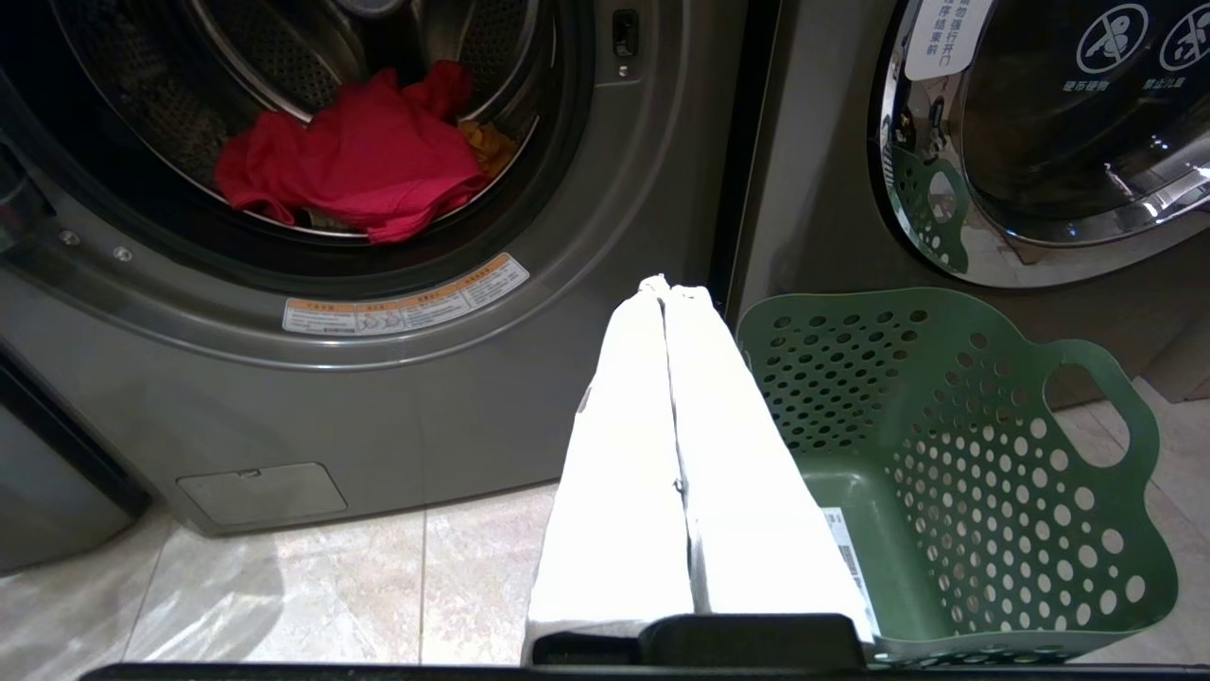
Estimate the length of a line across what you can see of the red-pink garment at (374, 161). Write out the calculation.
True span ≈ 23.0 cm
Edges: (240, 209), (461, 131)
Apparent span = √((461 − 240)² + (209 − 131)²) = 234 px
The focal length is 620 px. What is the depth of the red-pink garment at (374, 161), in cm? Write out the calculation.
Depth = focal length × true span / apparent span = 620 × 23.0 / 234 = 60.9 cm
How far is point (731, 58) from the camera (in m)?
0.497
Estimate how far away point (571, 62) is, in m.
0.490
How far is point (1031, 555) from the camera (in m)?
0.576
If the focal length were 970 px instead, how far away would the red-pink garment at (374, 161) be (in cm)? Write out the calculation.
Depth = focal length × true span / apparent span = 970 × 23.0 / 234 = 95.3 cm
